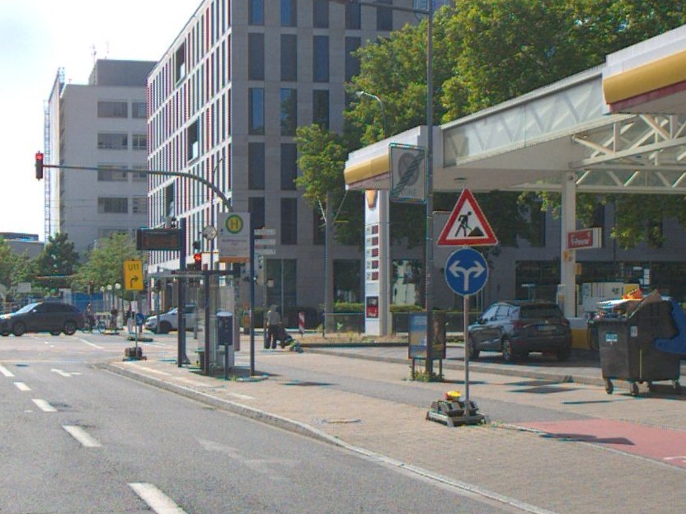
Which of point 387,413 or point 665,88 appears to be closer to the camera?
point 387,413

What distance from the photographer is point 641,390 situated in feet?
73.9

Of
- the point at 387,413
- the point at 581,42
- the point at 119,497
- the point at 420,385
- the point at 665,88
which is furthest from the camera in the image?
the point at 581,42

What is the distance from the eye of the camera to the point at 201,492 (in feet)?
38.2

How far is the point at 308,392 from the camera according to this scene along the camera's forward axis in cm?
2448

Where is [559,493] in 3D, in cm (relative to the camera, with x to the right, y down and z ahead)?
(190, 200, 1183)

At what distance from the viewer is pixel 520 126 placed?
31.9m

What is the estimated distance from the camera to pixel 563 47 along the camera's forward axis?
53933 mm

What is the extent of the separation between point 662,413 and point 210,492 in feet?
29.0

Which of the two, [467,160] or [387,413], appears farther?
[467,160]

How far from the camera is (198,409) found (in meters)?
22.5

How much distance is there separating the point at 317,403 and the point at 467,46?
35.8 m

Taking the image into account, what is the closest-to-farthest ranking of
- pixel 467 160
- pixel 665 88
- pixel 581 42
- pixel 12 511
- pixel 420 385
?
pixel 12 511, pixel 665 88, pixel 420 385, pixel 467 160, pixel 581 42

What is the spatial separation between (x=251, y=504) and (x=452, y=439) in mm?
5668

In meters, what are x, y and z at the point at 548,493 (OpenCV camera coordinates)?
(1.83, 2.02, 11.93)

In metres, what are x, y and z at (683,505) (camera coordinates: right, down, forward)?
(2.78, 1.95, 11.06)

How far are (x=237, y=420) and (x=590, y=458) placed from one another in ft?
24.4

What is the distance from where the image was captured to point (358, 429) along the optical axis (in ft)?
57.9

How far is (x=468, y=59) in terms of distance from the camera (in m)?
54.4

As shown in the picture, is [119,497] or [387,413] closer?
[119,497]

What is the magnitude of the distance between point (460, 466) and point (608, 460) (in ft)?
4.96

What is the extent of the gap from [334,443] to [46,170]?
100ft

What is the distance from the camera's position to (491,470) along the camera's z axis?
44.5 feet
